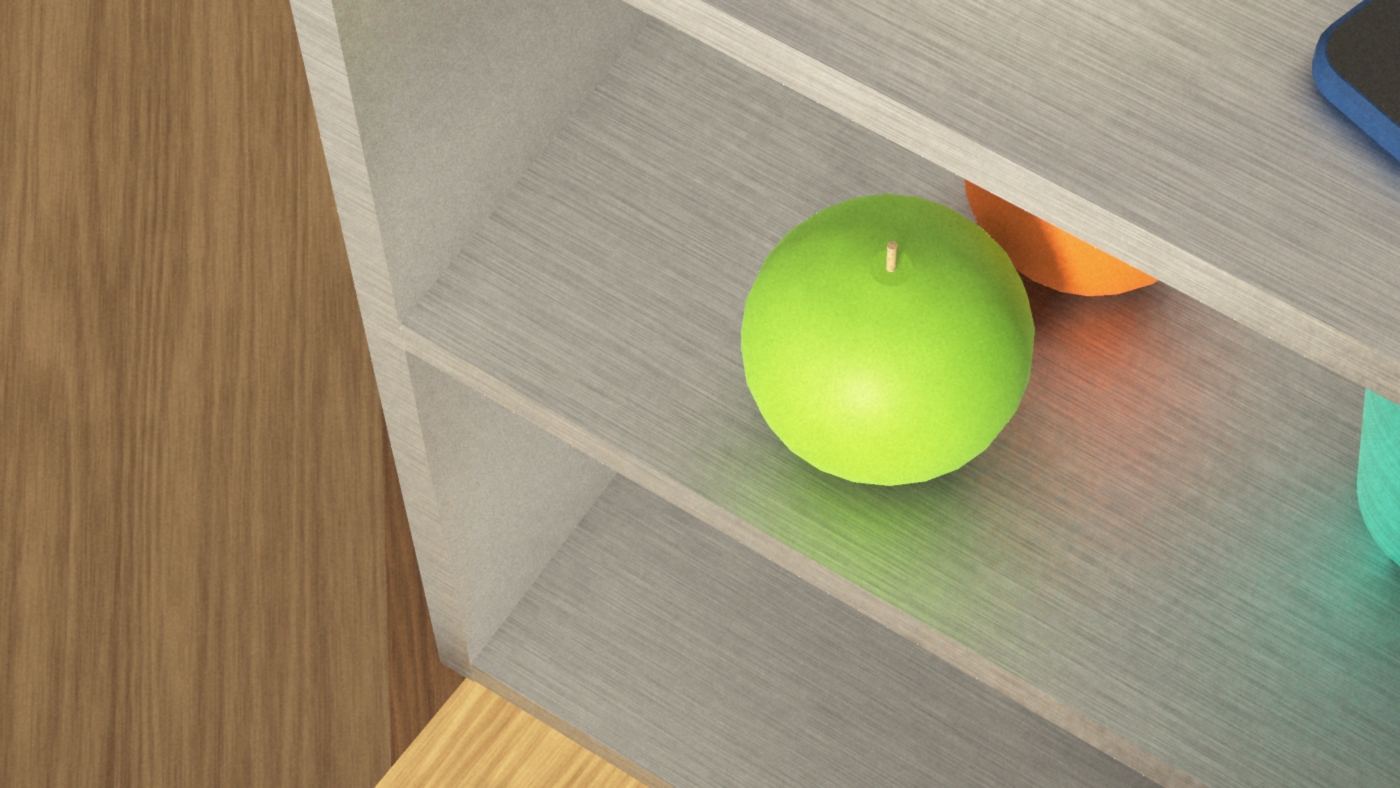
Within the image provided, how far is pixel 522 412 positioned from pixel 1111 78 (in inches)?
10.63

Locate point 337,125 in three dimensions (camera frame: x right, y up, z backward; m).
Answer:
(-0.089, 0.066, -0.763)

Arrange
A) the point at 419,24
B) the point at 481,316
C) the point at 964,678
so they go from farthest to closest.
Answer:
the point at 964,678
the point at 481,316
the point at 419,24

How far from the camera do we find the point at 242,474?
2.091 meters

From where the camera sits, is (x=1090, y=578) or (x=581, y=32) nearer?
(x=1090, y=578)

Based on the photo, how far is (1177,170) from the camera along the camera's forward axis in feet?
1.956

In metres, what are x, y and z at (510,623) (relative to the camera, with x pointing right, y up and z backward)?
(-0.063, -0.076, -1.032)

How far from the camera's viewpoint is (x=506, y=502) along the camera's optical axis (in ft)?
3.209

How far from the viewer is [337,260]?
217.5cm

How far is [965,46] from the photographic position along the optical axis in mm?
612

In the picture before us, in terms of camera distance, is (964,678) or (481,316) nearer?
(481,316)

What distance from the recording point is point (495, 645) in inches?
40.46

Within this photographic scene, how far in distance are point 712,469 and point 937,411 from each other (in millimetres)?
77

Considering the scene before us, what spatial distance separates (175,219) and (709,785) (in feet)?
4.191

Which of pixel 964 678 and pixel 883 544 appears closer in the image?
pixel 883 544

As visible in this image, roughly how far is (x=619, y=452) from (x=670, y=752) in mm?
215

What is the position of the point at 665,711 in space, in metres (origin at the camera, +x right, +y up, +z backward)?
(-0.011, -0.104, -1.014)

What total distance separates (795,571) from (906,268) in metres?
0.095

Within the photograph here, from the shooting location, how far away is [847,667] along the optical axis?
1.020m

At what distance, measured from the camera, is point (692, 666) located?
3.353 feet

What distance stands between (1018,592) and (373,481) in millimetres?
1328

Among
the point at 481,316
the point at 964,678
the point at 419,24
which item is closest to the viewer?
the point at 419,24

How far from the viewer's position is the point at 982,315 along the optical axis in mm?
762
